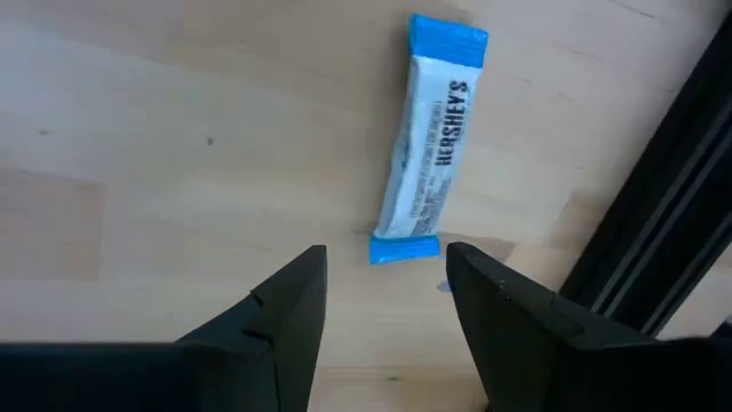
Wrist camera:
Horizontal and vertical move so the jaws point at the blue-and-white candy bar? 1.3 cm right and 2.8 cm up to line up with the blue-and-white candy bar.
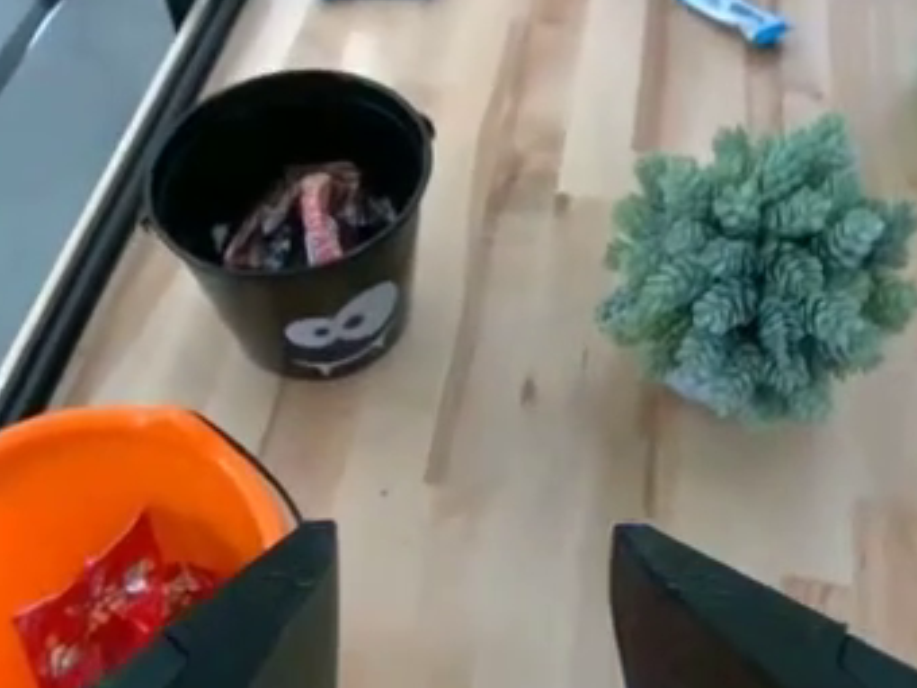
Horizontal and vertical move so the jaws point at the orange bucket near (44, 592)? 17.0 cm left and 15.5 cm down to line up with the orange bucket near (44, 592).
